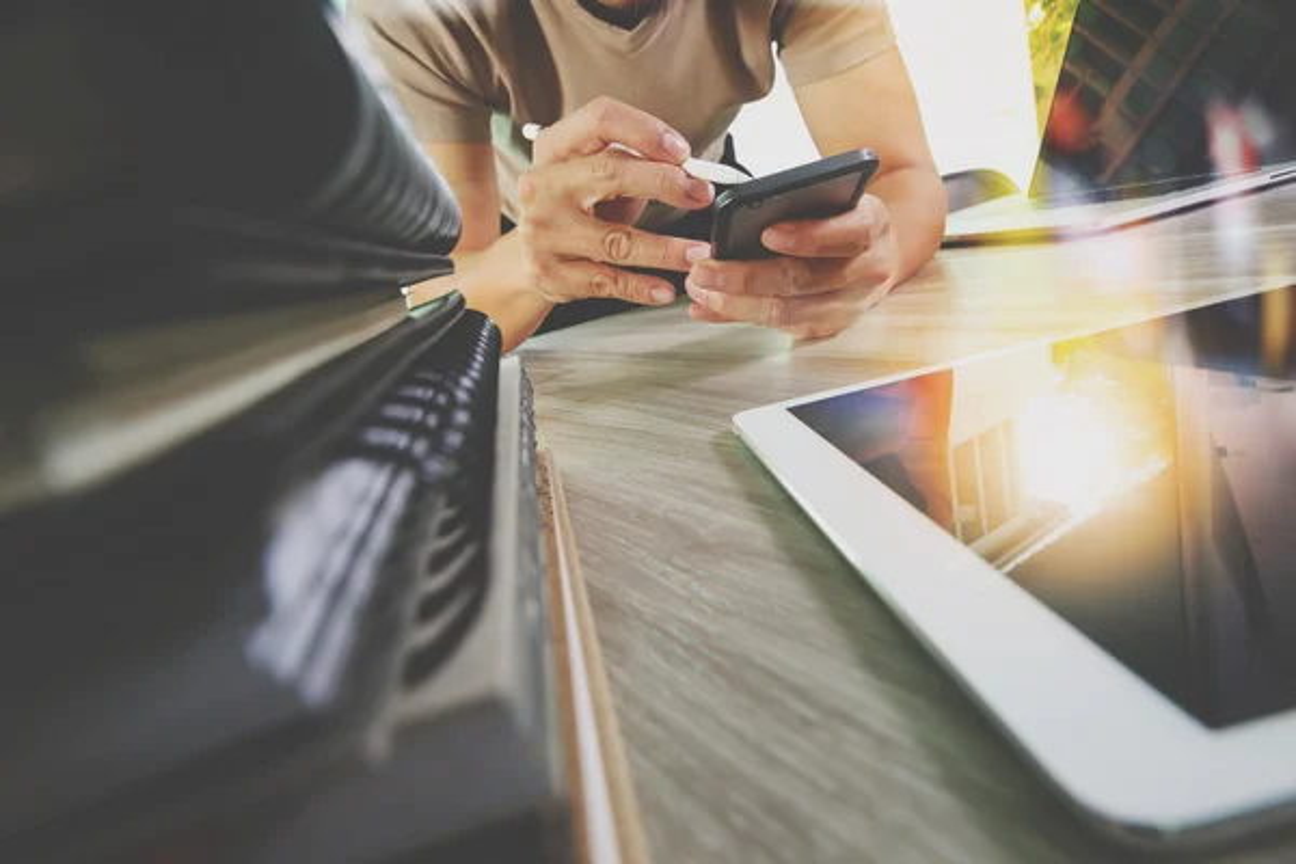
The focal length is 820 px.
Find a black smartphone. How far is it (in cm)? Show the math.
Location: (787, 201)
Opposite edges: (711, 236), (875, 160)
Size in pixels = sqrt((875 - 711)**2 + (236 - 160)**2) = 181 px
True size ~ 9.7 cm
Depth = focal length * true size / size in pixels = 820 * 9.7 / 181 = 43.9 cm
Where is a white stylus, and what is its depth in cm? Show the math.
Location: (690, 165)
Opposite edges: (523, 128), (748, 180)
Size in pixels = sqrt((748 - 523)**2 + (180 - 128)**2) = 231 px
True size ~ 14.6 cm
Depth = focal length * true size / size in pixels = 820 * 14.6 / 231 = 51.8 cm
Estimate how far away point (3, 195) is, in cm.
16.4
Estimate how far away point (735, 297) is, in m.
0.52
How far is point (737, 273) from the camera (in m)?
0.52
